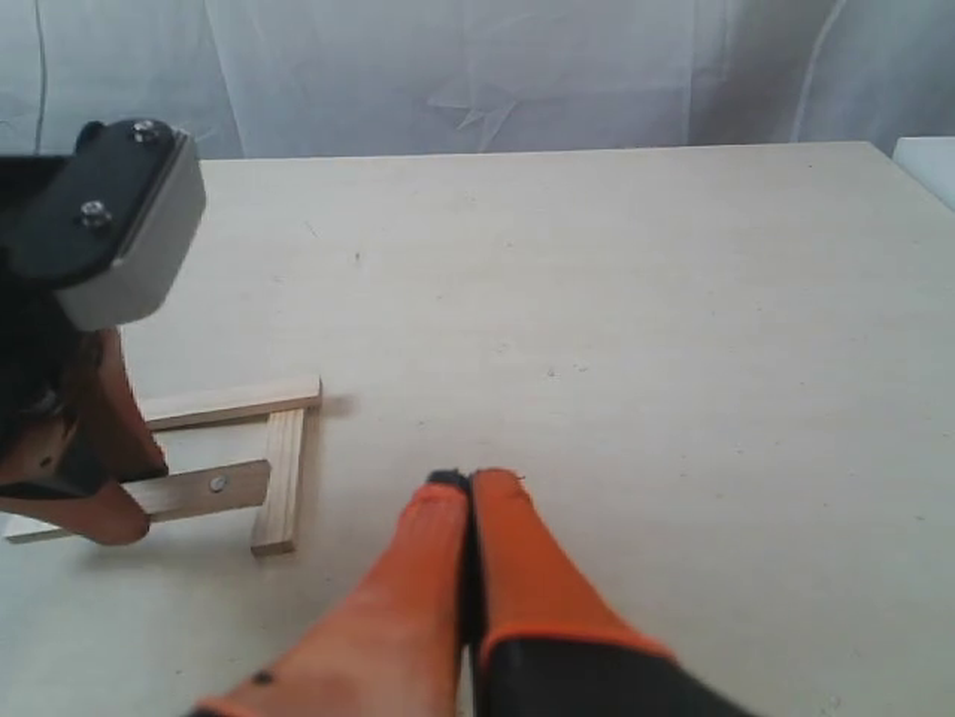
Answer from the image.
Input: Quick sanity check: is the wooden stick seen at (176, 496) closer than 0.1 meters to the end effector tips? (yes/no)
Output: No
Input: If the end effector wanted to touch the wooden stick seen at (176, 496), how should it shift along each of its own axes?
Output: Left by 0.119 meters, down by 0.096 meters, forward by 0.157 meters
